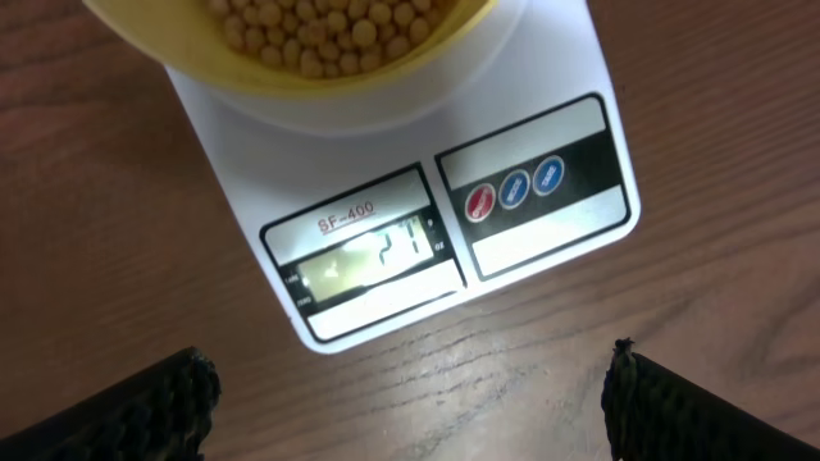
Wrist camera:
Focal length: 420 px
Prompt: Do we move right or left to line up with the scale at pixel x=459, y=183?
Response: I'd say right.

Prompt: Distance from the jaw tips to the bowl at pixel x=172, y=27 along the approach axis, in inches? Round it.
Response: It's 2 in.

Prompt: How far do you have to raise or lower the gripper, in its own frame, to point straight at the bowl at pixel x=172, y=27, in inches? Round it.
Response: Move 3 in up.

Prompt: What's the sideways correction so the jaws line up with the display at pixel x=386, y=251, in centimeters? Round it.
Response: Maybe 1 cm left.

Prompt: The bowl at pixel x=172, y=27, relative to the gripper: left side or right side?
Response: The bowl at pixel x=172, y=27? left.

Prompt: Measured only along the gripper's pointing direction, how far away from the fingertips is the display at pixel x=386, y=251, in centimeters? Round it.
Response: Roughly 7 cm.

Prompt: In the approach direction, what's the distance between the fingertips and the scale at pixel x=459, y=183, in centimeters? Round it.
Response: 8 cm from the fingertips.

